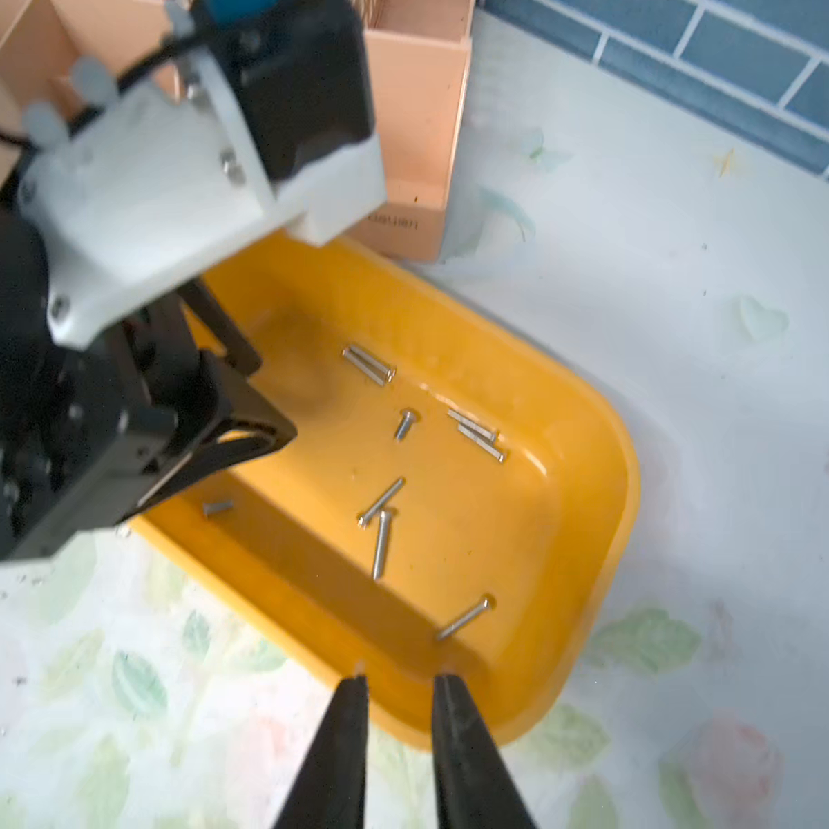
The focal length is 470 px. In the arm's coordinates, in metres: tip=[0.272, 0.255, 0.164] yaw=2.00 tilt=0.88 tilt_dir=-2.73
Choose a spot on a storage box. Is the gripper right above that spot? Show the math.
Storage box: at (420, 47)
Where the gripper would land: (381, 668)
Offset right in the picture ≈ 0.015 m
Offset up in the picture ≈ 0.298 m
Picture right, in the arm's axes = (cos(yaw), sin(yaw)) = (cos(2.00), sin(2.00)) = (-0.416, 0.909)
Picture up, in the arm's axes = (-sin(yaw), cos(yaw)) = (-0.909, -0.416)
Move = offset right × picture right + offset up × picture up = 0.015 × (-0.416, 0.909) + 0.298 × (-0.909, -0.416) = (-0.277, -0.110) m
New position = tip + move = (0.272, 0.255) + (-0.277, -0.110) = (-0.005, 0.145) m
Length of the move = √((-0.277)² + (-0.110)²) = 0.298 m
Lined up (within 0.02 m)? 0.298 ≥ 0.02, so no
